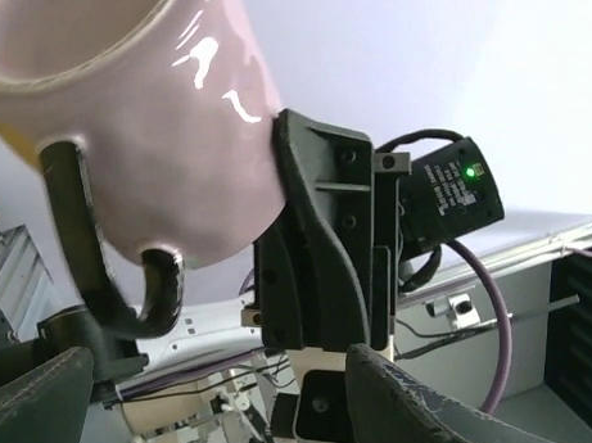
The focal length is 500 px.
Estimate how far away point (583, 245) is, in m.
0.812
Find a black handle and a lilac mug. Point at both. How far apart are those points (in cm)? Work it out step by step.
Black handle: at (63, 161), depth ≈ 12.5 cm
Lilac mug: at (117, 71), depth ≈ 11.8 cm
Gap across the image ≈ 2.5 cm
Depth gap = 12.5 − 11.8 = 0.7 cm
Distance = √(gap across the image² + depth gap²) = √(2.5² + 0.7²) = 2.6 cm
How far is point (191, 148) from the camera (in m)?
0.139
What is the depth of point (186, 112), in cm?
13.1
